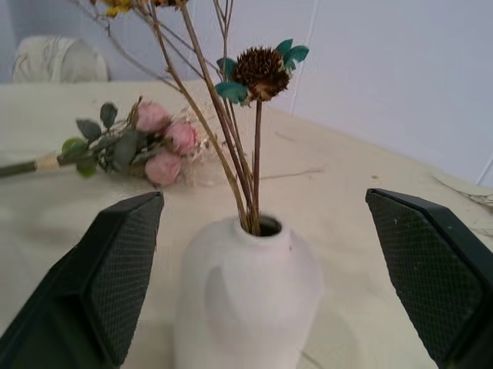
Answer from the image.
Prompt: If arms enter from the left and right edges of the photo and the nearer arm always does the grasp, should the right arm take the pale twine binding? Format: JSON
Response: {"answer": "no"}

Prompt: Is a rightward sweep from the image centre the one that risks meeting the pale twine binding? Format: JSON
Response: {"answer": "no"}

